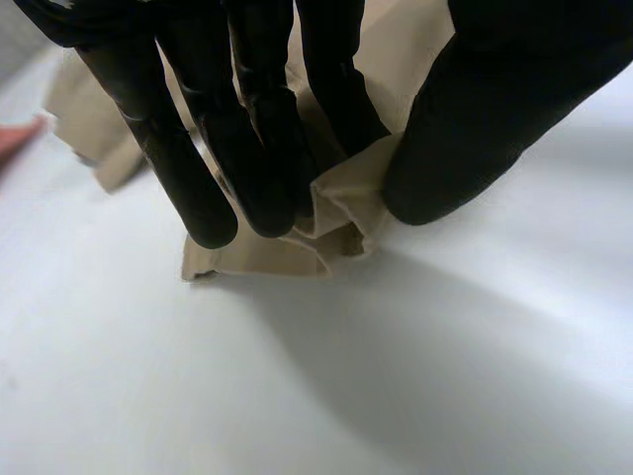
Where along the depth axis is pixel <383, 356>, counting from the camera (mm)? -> 160 millimetres.
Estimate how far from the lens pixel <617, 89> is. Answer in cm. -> 18.2 centimetres.
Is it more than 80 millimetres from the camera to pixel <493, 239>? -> Yes.
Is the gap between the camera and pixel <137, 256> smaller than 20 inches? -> Yes.
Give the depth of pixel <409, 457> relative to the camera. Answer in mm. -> 138 millimetres.
